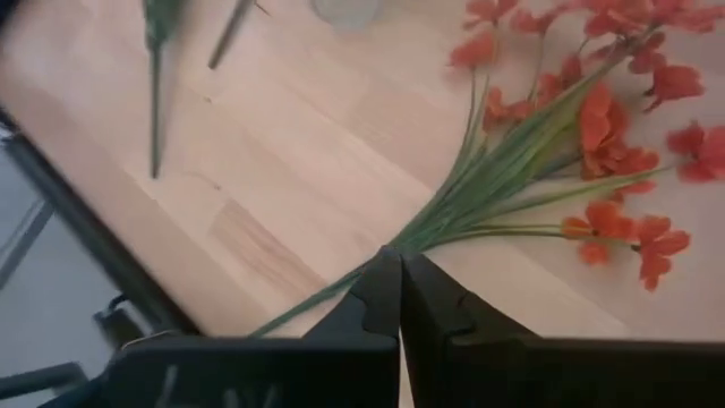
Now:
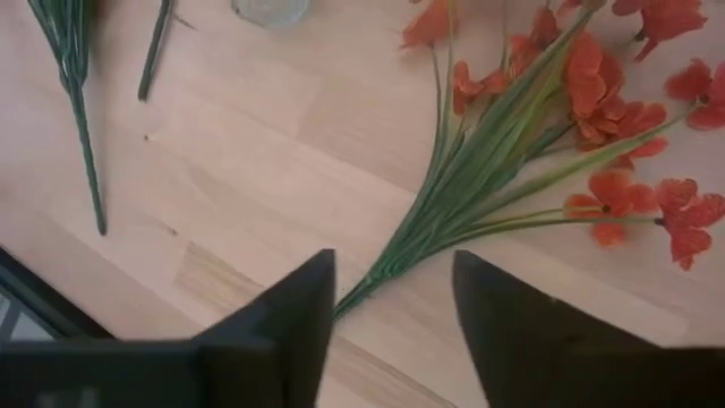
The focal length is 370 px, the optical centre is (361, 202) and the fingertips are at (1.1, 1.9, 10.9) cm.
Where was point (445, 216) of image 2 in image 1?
[456, 213]
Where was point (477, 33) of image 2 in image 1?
[514, 65]
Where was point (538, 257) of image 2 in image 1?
[528, 263]
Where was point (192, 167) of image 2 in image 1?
[245, 133]
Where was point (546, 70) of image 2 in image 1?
[566, 107]
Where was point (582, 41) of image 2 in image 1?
[598, 88]
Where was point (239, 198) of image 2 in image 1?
[281, 168]
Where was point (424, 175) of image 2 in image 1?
[445, 176]
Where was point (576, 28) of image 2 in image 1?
[595, 77]
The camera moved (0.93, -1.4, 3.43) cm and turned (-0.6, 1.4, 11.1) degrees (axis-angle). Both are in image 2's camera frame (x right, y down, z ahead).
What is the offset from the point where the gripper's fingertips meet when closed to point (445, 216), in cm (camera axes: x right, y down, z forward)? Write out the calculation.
Match in image 1: (456, 213)
Lens distortion: small
Corrected for the turn = (456, 213) rotated by (0.6, -1.4, -11.1) degrees = (446, 192)
Shift in y = 192 - 216 = -24 px
Pixels from centre = 192 - 202 = -10 px
Depth = (focal length · move down - pixels from centre · move ahead) / shift = (370 · (-1.4) - (-10) · 3.43) / (-24) = (-518 - (-34.3)) / (-24) = -483.7 / (-24) = 20.2 cm
Right of the camera = (x - centre x) · depth / focal length = (445 - 361) · 20.2 / 370 = 4.6 cm
Down from the camera = (y - centre y) · depth / focal length = (216 - 202) · 20.2 / 370 = 0.8 cm
Offset = (right, down, depth) - fingertips = (4.6, 0.8, 20.2) - (1.1, 1.9, 10.9) = (3.5, -1.1, 9.3) cm
Is that point where the fingertips would close? no
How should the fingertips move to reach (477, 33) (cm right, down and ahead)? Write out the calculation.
Match in image 1: (514, 65)
Lens distortion: small
Corrected for the turn = (514, 65) rotated by (0.6, -1.4, -11.1) degrees = (475, 36)
Shift in y = 36 - 33 = 3 px, too small to triangulate
Depth ≈ 20.4 cm
Right of the camera = (x - centre x) · depth / focal length = (477 - 361) · 20.4 / 370 = 6.4 cm
Down from the camera = (y - centre y) · depth / focal length = (33 - 202) · 20.4 / 370 = -9.3 cm
Offset = (right, down, depth) - fingertips = (6.4, -9.3, 20.4) - (1.1, 1.9, 10.9) = (5.3, -11.2, 9.5) cm
Is that point where the fingertips would close? no
